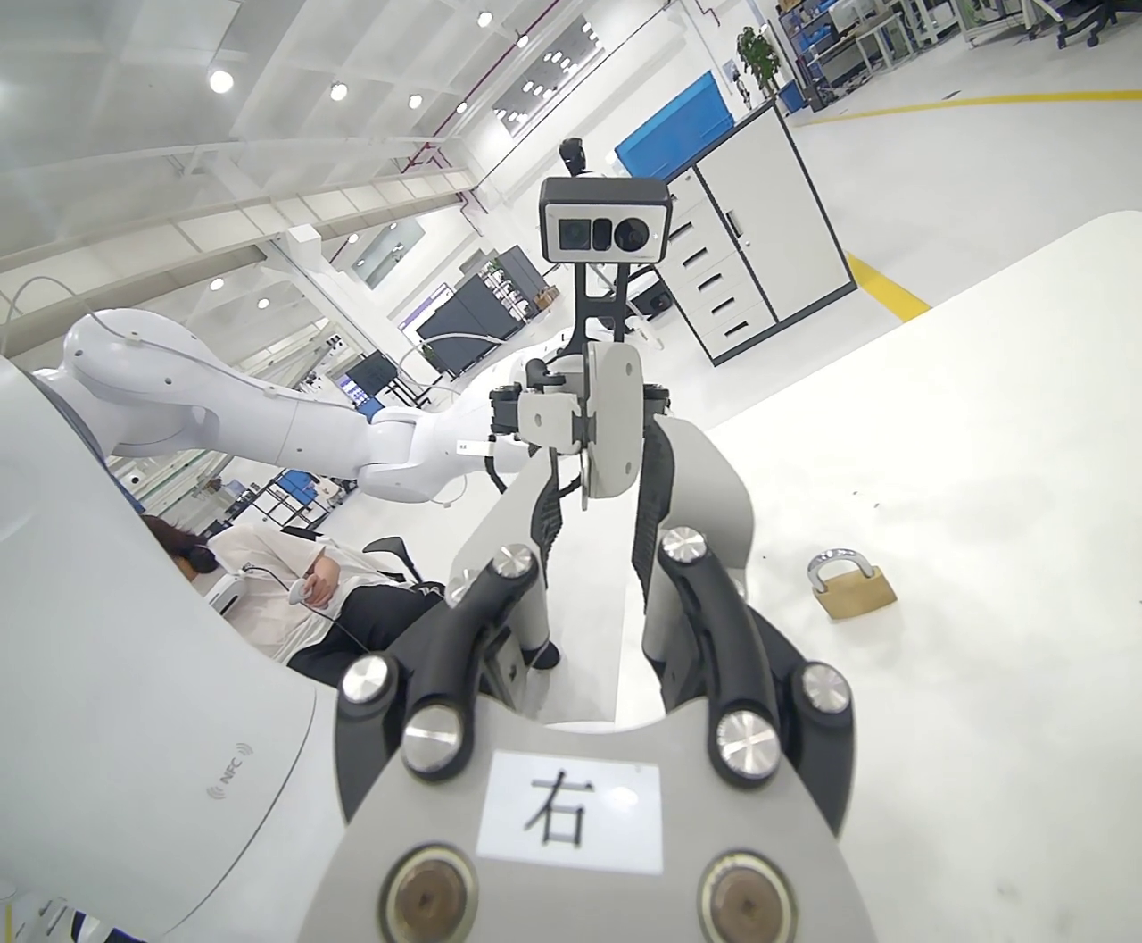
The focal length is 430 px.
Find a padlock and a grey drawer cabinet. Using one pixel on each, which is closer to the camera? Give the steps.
Padlock: pixel (852, 592), depth ~ 27.9 cm
Grey drawer cabinet: pixel (758, 241), depth ~ 202.0 cm
Compare the depths: 27.9 < 202.0
Closer: padlock
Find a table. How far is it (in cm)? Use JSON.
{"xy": [981, 403], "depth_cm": 33.2}
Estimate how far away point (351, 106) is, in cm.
477.9
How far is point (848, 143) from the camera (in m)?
3.984
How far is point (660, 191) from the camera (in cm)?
22.3
